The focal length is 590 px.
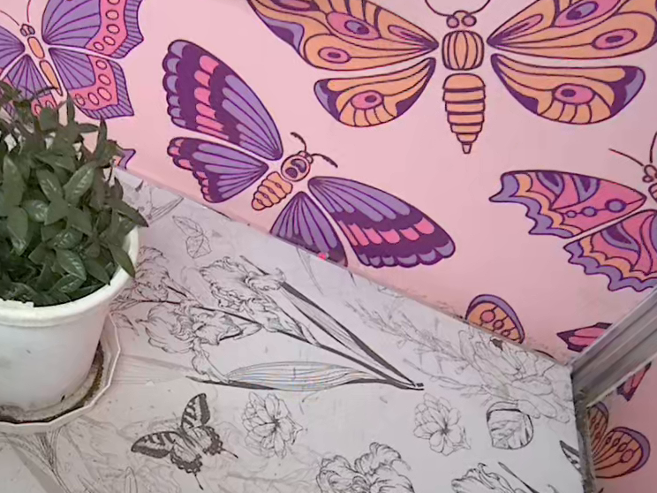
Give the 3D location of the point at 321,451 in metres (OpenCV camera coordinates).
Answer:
(-0.008, 0.173, 0.550)

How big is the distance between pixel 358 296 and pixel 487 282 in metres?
0.148

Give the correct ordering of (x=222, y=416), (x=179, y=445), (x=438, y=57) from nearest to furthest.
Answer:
(x=179, y=445) < (x=222, y=416) < (x=438, y=57)

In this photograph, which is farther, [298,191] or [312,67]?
[298,191]

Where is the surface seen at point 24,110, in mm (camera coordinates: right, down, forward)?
(-210, -92, 390)

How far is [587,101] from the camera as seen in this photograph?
0.663 meters

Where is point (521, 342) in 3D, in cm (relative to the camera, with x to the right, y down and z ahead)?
(21.2, 11.1, 80.6)

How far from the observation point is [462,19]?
0.637 meters

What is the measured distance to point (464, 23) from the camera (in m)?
0.638

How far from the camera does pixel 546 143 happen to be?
685 millimetres

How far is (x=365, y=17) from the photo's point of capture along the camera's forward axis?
25.22 inches

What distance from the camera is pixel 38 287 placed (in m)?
0.368

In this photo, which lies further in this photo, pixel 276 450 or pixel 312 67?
pixel 312 67

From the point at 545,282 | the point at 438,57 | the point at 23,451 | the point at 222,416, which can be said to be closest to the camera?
the point at 23,451

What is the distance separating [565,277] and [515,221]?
0.278 feet

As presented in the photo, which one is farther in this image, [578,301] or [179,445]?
[578,301]

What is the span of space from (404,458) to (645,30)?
1.279 feet

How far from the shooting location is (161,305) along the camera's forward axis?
0.587 metres

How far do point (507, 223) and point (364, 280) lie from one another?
15.2cm

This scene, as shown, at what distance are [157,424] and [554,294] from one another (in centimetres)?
47.4

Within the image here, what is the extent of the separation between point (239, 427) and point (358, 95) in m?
0.343

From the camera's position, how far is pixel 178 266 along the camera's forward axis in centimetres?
63.8

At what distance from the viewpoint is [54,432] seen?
44.0 centimetres
